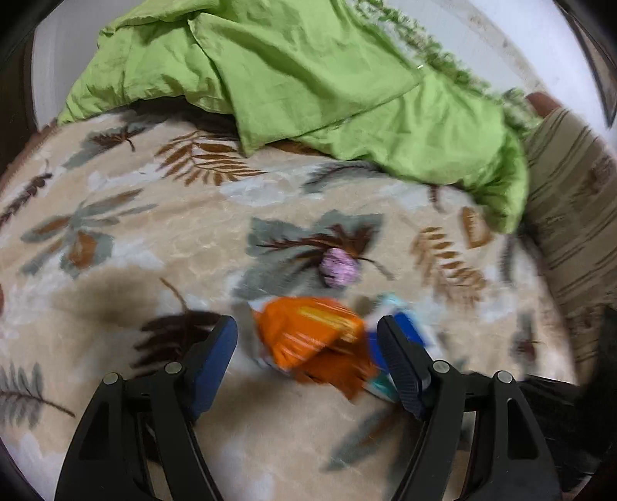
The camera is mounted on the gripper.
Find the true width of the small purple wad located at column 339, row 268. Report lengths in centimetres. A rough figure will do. I'd put it at 4 cm.
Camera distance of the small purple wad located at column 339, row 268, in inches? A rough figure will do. About 8 in.
